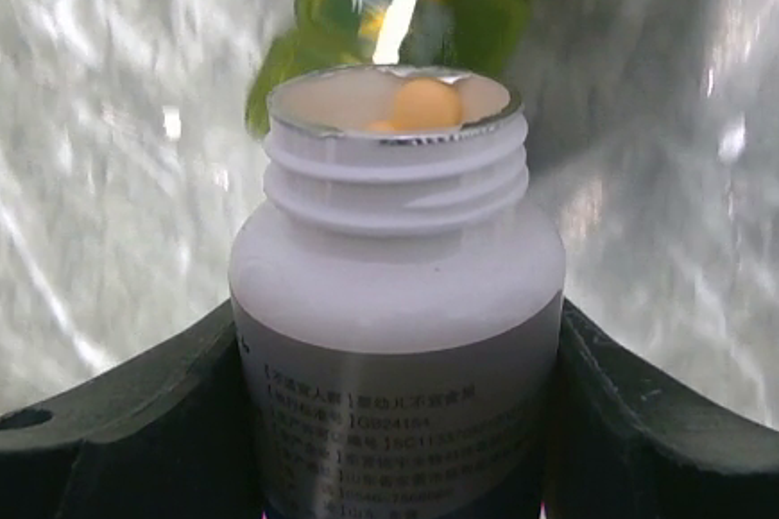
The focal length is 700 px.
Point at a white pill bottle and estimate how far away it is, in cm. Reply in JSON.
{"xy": [398, 267], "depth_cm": 8.7}
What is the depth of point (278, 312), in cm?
9.0
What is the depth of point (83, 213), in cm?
22.0
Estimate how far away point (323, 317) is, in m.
0.09
